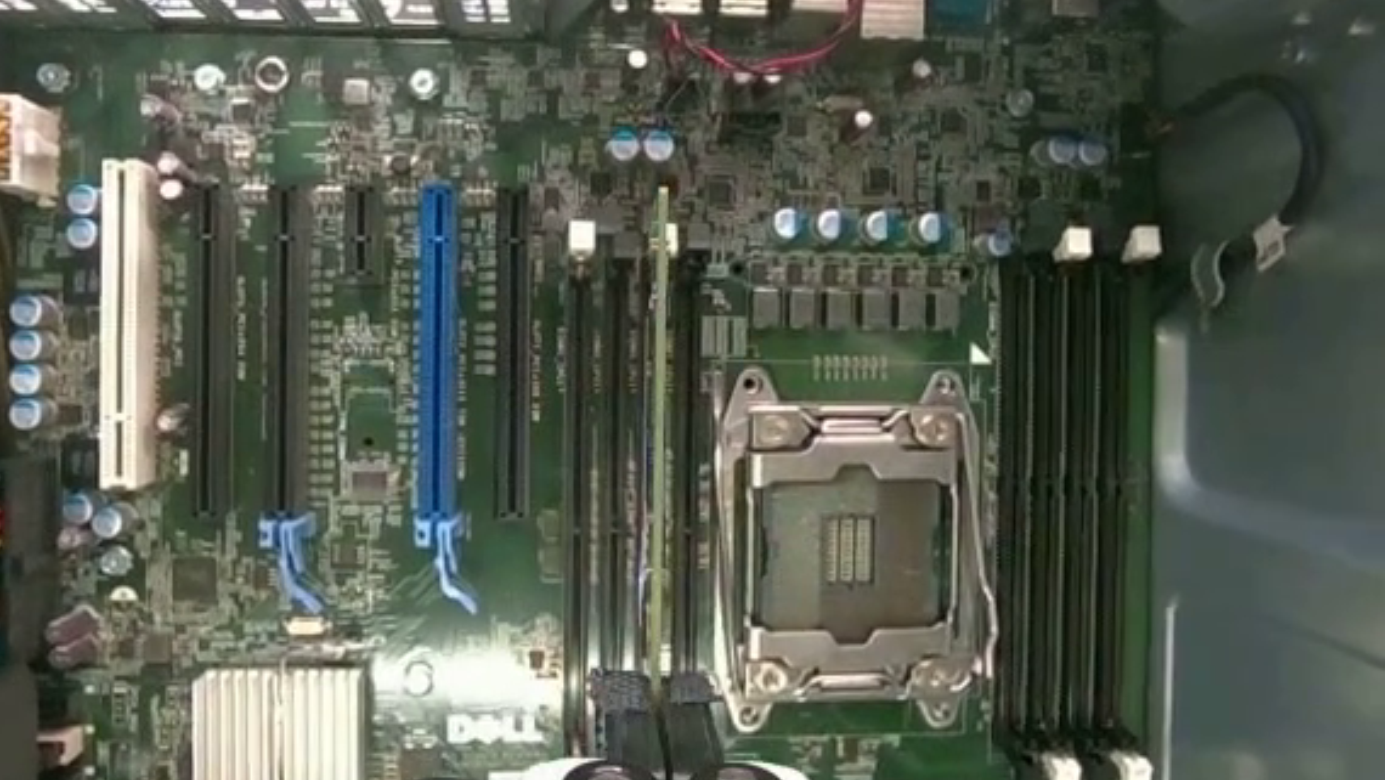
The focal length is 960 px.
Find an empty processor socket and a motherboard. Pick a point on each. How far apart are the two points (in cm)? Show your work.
Empty processor socket: pixel (851, 540), depth ≈ 27.3 cm
Motherboard: pixel (392, 557), depth ≈ 26.8 cm
Offset in the image plane ≈ 13.0 cm
Depth offset = 27.3 - 26.8 = 0.5 cm
Total distance = √(offset in the image plane² + depth offset²) = √(13.0² + 0.5²) = 13.0 cm
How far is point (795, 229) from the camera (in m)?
0.266
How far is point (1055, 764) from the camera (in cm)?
26.4
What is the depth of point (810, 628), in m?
0.272
